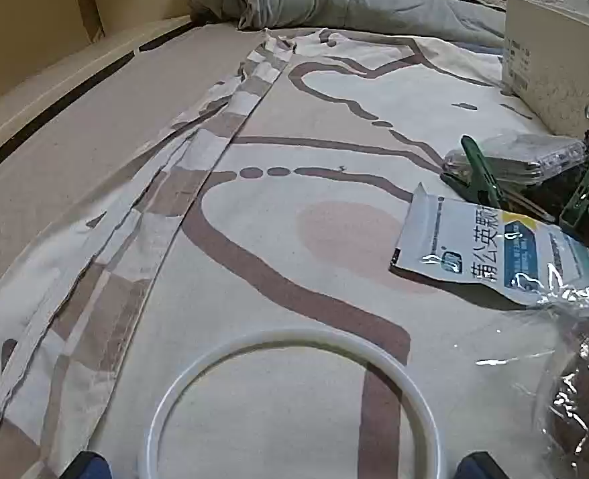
Okay, the point at (586, 117) versus the point at (243, 435): which one's closer to the camera?

point at (243, 435)

Between the point at (586, 117) and the point at (127, 40), what's the distance? Measure in cm. Number only.

73.2

What is the Euclidean distance between the point at (556, 330) and the point at (390, 7)? Measure in cm. Number only.

75.5

Is it the point at (452, 163) or the point at (127, 40) that's closer to the camera?

point at (452, 163)

Which is farther away in this picture, the point at (556, 330) or the point at (390, 7)?

point at (390, 7)

